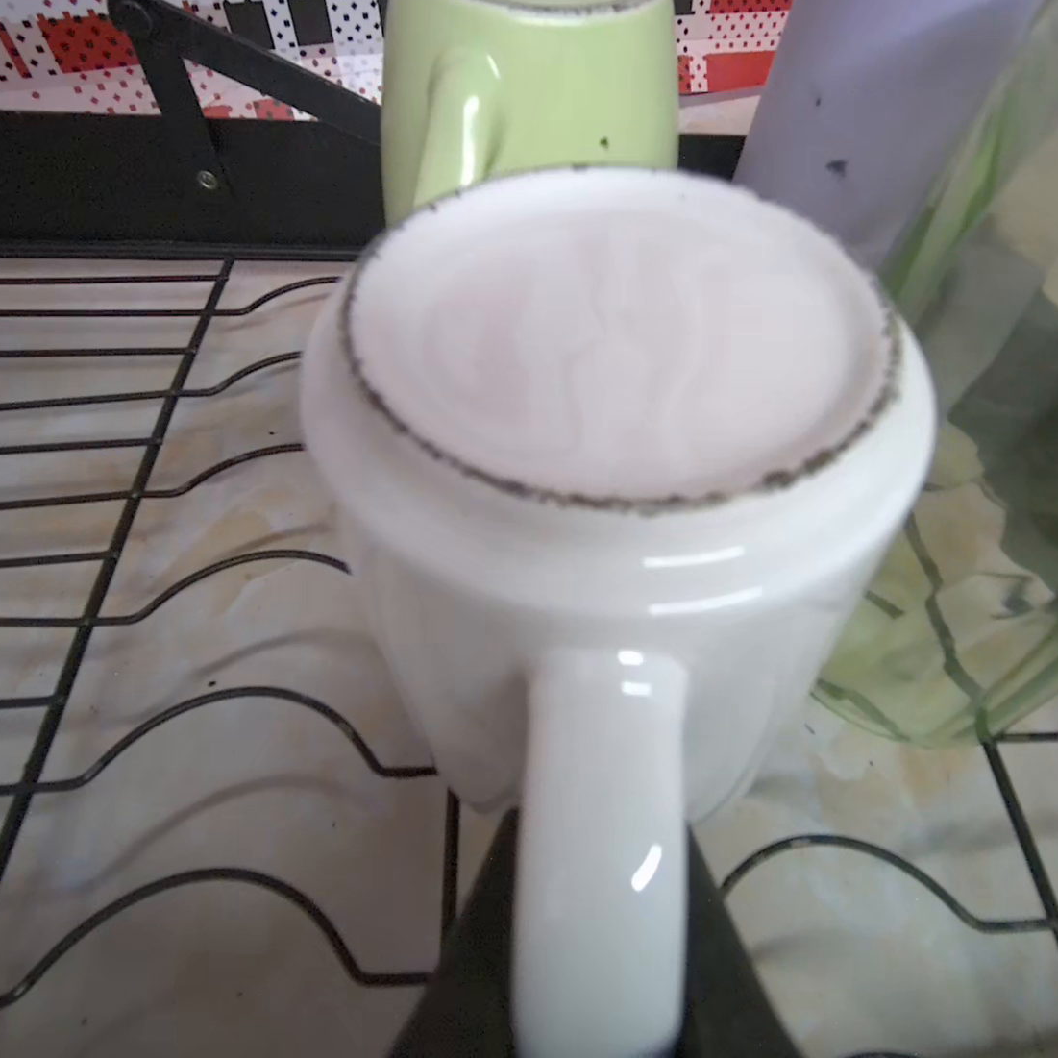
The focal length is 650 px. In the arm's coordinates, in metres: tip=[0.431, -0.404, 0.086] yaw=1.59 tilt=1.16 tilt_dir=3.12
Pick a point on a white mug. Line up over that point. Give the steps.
White mug: pixel (613, 504)
Spot straight below the gripper: (588, 841)
Offset right in the image ≈ -0.003 m
Offset up in the image ≈ 0.014 m
Image right, in the arm's axes = (cos(yaw), sin(yaw)) = (cos(1.59), sin(1.59)) = (-0.019, 1.000)
Image up, in the arm's axes = (-sin(yaw), cos(yaw)) = (-1.000, -0.019)
Move = offset right × image right + offset up × image up = -0.003 × (-0.019, 1.000) + 0.014 × (-1.000, -0.019) = (-0.014, -0.003) m
Goal = tip + move = (0.431, -0.404) + (-0.014, -0.003) = (0.417, -0.407) m
Distance to move = √((-0.014)² + (-0.003)²) = 0.014 m
Lined up before the move (within 0.02 m)? 0.014 < 0.02, so yes
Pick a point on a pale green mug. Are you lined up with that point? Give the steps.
Pale green mug: pixel (532, 73)
Spot straight below the gripper: (588, 841)
Offset right in the image ≈ -0.015 m
Offset up in the image ≈ 0.113 m
Image right, in the arm's axes = (cos(yaw), sin(yaw)) = (cos(1.59), sin(1.59)) = (-0.019, 1.000)
Image up, in the arm's axes = (-sin(yaw), cos(yaw)) = (-1.000, -0.019)
Move = offset right × image right + offset up × image up = -0.015 × (-0.019, 1.000) + 0.113 × (-1.000, -0.019) = (-0.113, -0.017) m
Goal = tip + move = (0.431, -0.404) + (-0.113, -0.017) = (0.318, -0.421) m
Distance to move = √((-0.113)² + (-0.017)²) = 0.114 m
Lined up (within 0.02 m)? 0.114 ≥ 0.02, so no
